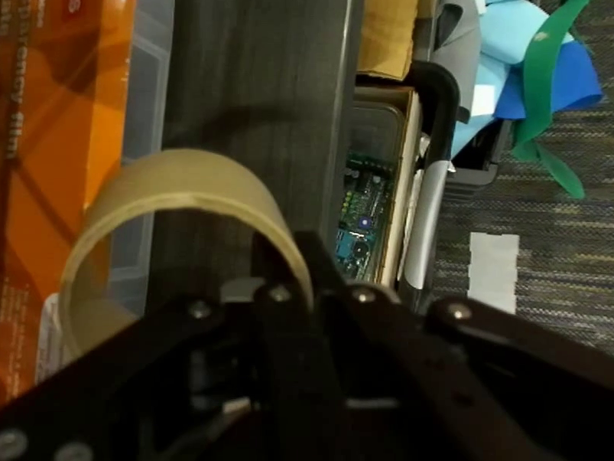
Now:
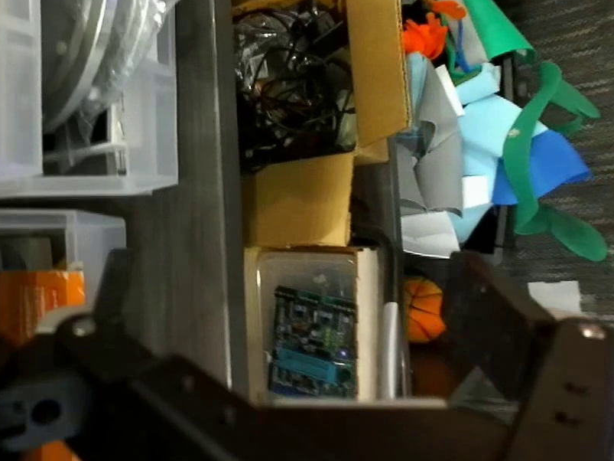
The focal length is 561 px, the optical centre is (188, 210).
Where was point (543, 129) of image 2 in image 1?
[570, 38]
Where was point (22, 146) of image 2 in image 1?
out of view
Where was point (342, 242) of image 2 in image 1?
[400, 75]
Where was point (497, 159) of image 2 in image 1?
[510, 68]
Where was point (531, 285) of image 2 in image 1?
[472, 235]
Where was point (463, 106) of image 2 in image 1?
[486, 4]
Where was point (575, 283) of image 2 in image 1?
[516, 237]
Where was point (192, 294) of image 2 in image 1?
[284, 11]
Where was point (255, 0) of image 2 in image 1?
out of view
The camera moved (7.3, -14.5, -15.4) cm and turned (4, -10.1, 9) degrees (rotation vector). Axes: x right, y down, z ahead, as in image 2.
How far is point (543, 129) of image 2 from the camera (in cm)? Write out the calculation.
Same point in image 1: (570, 38)
Lens distortion: small
Without the rotation = (570, 38) rotated by (-4, 10.1, -9) degrees = (689, -14)
Shift in x = 689 − 543 = 146 px
Pixels from centre = 689 − 188 = 501 px
Depth = (focal length × move right − pixels from centre × move ahead) ÷ shift = (561 × 7.3 − 501 × (-15.4)) ÷ 146 = (4095.3 − (-7715.4)) ÷ 146 = 11810.7 ÷ 146 = 80.9 cm
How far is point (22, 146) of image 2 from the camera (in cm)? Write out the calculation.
Same point in image 1: out of view, so can't triangulate
Depth ≈ 29.5 cm
